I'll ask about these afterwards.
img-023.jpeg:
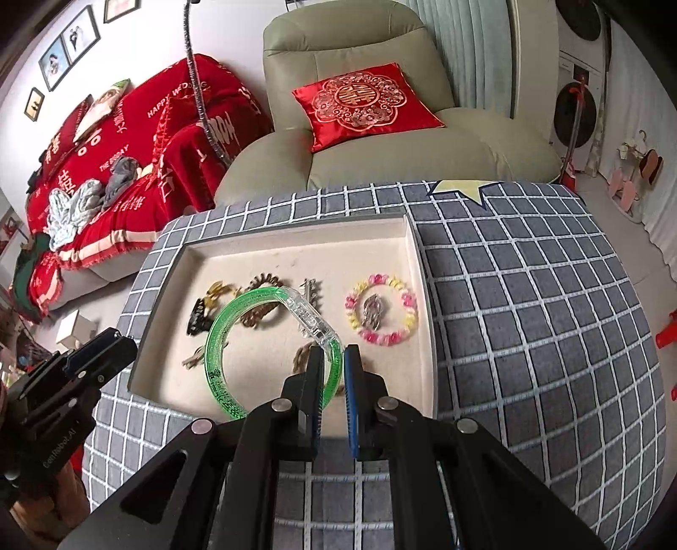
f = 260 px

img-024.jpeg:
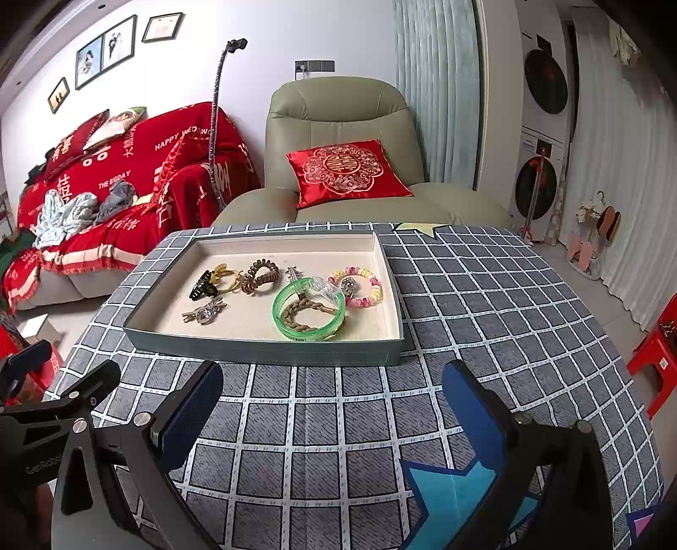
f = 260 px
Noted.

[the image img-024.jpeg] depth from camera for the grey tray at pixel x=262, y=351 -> 0.213 m
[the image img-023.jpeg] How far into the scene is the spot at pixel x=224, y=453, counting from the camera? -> 0.064 m
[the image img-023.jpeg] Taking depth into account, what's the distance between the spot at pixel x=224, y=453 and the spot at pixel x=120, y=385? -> 0.310 m
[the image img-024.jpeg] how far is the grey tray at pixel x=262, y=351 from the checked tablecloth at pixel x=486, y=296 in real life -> 0.276 m
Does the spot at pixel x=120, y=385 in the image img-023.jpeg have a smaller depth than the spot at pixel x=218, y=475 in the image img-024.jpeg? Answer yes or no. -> no
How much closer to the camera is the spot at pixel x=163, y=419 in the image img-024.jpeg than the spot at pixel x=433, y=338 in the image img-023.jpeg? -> 0.116 m
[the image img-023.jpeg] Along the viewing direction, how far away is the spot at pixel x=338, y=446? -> 0.174 m
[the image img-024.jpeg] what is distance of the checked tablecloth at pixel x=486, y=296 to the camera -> 0.296 m
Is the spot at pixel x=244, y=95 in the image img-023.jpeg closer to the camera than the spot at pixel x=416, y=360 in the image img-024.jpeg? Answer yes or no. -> no
